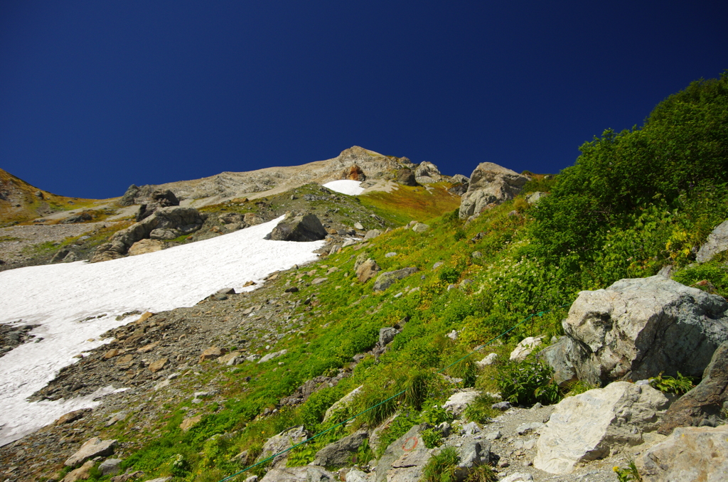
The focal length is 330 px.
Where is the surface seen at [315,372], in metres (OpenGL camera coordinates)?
(-1.79, -4.83, -12.17)

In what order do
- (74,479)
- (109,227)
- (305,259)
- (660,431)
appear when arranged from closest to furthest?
(660,431) → (74,479) → (305,259) → (109,227)

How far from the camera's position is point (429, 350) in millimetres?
9656

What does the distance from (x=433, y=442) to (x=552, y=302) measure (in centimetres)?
555

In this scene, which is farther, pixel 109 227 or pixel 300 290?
pixel 109 227

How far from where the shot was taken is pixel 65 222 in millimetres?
77562

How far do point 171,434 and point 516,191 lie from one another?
24558mm

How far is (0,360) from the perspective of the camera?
18484mm

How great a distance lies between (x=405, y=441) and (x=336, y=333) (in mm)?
8642

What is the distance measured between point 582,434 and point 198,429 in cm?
1122

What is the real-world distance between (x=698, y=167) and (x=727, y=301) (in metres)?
5.47

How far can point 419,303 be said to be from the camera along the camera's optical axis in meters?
13.9

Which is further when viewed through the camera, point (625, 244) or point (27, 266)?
point (27, 266)

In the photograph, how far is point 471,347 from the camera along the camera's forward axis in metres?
9.38

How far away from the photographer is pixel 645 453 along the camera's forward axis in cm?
409

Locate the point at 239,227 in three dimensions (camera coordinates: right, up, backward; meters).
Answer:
(-17.87, 1.89, -47.59)

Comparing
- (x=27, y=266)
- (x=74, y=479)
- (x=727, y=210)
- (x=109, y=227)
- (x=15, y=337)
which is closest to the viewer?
(x=727, y=210)

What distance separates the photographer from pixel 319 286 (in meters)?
22.8

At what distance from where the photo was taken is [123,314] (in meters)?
23.2

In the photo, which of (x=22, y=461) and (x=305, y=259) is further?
(x=305, y=259)

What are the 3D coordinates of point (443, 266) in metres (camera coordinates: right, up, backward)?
(3.76, -1.23, -15.68)

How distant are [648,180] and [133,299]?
31.6 metres

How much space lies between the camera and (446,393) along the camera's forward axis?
7.62 metres
